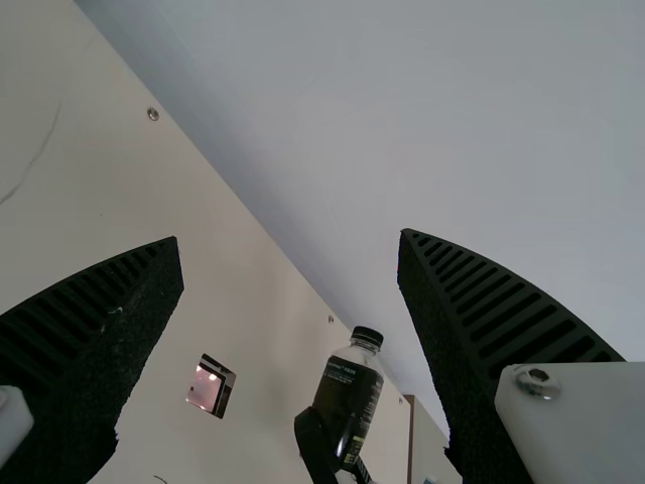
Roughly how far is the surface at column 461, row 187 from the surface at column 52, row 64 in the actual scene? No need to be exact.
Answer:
The distance is about 45 cm.
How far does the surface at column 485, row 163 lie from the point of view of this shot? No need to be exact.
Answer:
Around 48 cm.
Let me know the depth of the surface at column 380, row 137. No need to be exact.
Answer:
About 47 cm.
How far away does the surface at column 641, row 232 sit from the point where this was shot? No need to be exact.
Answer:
About 51 cm from the camera.
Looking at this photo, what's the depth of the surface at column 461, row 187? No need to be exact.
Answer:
Maybe 51 cm.
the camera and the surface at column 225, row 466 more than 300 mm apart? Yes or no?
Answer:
Yes.
